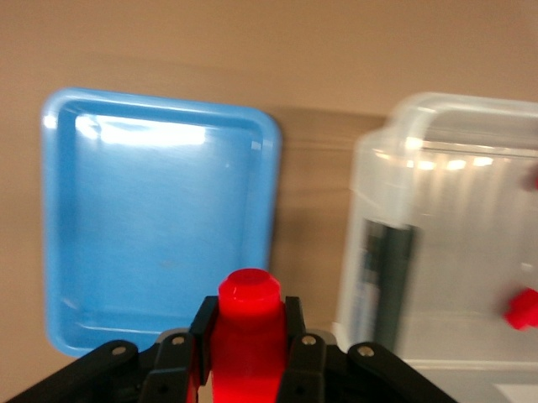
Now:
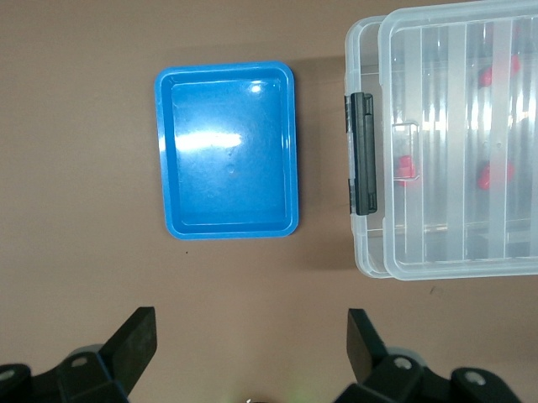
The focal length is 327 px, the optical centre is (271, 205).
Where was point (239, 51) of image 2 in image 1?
[198, 77]
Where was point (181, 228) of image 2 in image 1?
[73, 336]
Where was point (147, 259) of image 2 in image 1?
[14, 371]
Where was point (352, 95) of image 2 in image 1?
[388, 230]
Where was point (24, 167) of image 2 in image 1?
out of view
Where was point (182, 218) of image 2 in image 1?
[78, 319]
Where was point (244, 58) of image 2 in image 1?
[204, 89]
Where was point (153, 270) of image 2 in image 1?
[23, 389]
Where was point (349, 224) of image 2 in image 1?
hidden
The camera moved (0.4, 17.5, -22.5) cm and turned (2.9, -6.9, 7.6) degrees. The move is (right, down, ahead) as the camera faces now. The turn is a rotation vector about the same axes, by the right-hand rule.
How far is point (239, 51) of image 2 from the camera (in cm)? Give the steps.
Same point in image 1: (198, 77)
Lens distortion: small
Without the rotation = (198, 77) rotated by (-2.9, 6.9, -7.6) degrees = (225, 106)
Parallax in y = 106 - 51 = 55 px
Pixels from centre = 106 - 205 = -99 px
Depth = (focal length * move down - pixels from centre * move ahead) / parallax = (327 * 17.5 - (-99) * (-22.5)) / 55 = (5722.5 - 2227.5) / 55 = 3495 / 55 = 63.5 cm
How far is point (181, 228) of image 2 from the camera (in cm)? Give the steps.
Same point in image 1: (73, 336)
Lens distortion: small
Without the rotation = (73, 336) rotated by (-2.9, 6.9, -7.6) degrees = (138, 369)
Parallax in y = 369 - 228 = 141 px
Pixels from centre = 369 - 205 = 164 px
Depth = (focal length * move down - pixels from centre * move ahead) / parallax = (327 * 17.5 - 164 * (-22.5)) / 141 = (5722.5 - (-3690)) / 141 = 9412.5 / 141 = 66.8 cm
